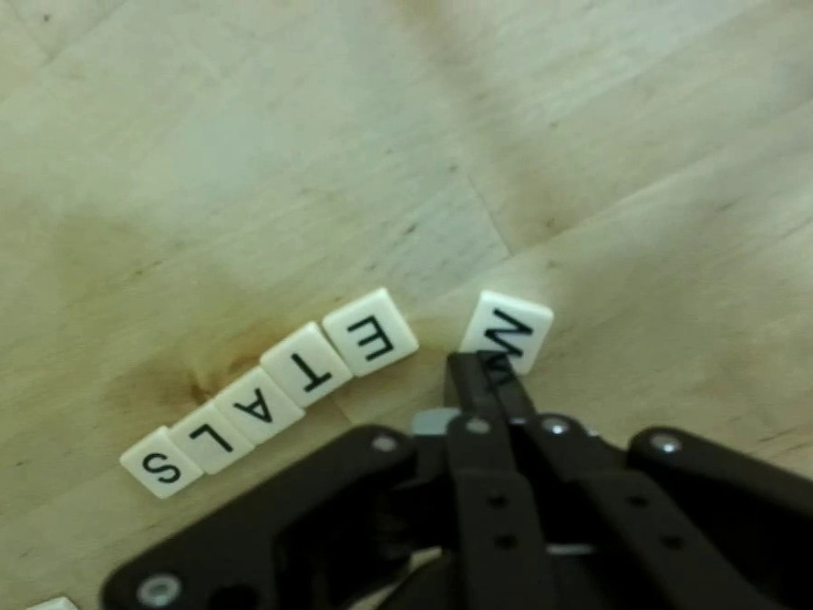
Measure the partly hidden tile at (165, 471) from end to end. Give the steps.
Physical size ≈ 2.0 cm
Edges: (139, 440), (181, 490)
Size in the image = √((181 - 139)² + (490 - 440)²) = 65 px
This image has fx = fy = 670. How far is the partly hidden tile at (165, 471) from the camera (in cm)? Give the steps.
Distance = focal length · physical size / size in the image = 670 · 2.0 / 65 = 20.6 cm
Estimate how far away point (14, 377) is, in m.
0.190
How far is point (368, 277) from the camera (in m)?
0.167
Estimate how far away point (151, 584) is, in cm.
8.6
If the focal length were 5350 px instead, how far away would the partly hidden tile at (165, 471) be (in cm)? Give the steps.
Distance = focal length · physical size / size in the image = 5350 · 2.0 / 65 = 164.6 cm
